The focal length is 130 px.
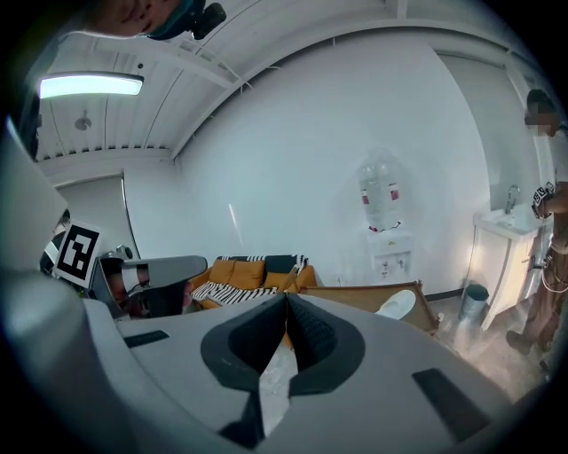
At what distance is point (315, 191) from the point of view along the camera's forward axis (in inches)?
45.36

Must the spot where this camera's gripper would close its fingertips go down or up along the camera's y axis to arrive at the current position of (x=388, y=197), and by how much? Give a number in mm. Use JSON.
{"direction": "up", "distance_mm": 249}

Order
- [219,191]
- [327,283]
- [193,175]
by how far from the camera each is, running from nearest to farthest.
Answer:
[327,283], [219,191], [193,175]

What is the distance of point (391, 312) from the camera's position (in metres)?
0.408

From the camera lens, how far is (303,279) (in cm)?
113.2

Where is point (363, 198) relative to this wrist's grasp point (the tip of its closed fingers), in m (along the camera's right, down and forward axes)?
(0.537, -0.266, 0.727)

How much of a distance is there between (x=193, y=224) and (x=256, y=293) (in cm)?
193.6

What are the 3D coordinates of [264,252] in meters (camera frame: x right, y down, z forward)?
(-0.271, 0.285, 1.620)

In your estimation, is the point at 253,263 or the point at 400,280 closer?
the point at 400,280

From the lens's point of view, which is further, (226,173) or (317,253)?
(226,173)

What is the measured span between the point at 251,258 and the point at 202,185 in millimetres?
1422

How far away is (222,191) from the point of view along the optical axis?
67.47 inches

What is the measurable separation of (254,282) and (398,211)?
1455mm

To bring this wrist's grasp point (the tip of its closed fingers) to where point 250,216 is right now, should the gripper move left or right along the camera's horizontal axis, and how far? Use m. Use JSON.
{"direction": "left", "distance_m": 0.419}

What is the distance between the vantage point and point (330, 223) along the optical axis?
1.160m

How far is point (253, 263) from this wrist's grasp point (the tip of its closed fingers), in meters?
1.556

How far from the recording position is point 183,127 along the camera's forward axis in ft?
5.111

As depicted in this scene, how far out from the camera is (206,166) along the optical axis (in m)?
1.769

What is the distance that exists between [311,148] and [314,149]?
0.035m

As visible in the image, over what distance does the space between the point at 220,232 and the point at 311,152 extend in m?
1.679

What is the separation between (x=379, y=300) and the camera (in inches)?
20.08

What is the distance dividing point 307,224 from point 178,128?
2621mm

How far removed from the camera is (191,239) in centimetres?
236.2

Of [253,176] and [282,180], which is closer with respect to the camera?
[282,180]

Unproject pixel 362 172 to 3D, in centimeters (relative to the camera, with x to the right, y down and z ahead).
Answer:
(50.9, -37.9, 78.4)

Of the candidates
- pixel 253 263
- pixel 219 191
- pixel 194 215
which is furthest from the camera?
pixel 194 215

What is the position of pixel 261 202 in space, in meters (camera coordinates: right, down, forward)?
(-0.275, -0.295, 1.456)
